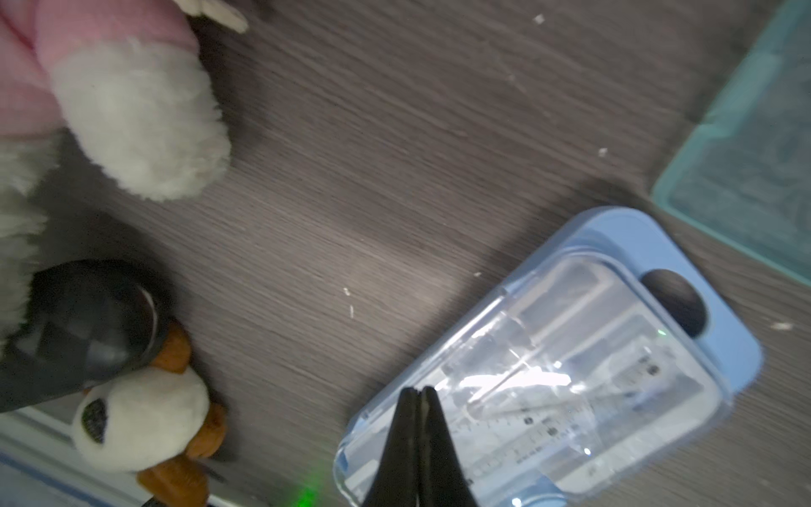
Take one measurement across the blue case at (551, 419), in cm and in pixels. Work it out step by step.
Actual span ≈ 10.6 cm
Edge pixels: (463, 317), (608, 485)
Span in pixels = √((608 - 463)² + (485 - 317)²) = 222 px
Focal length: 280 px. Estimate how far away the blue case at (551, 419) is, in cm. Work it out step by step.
Depth = focal length × actual span / span in pixels = 280 × 10.6 / 222 = 13.4 cm
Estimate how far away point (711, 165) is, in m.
0.107
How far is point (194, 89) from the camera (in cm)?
10.6
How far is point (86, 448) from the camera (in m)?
0.148
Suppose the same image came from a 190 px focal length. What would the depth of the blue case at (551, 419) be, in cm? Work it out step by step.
Depth = focal length × actual span / span in pixels = 190 × 10.6 / 222 = 9.1 cm
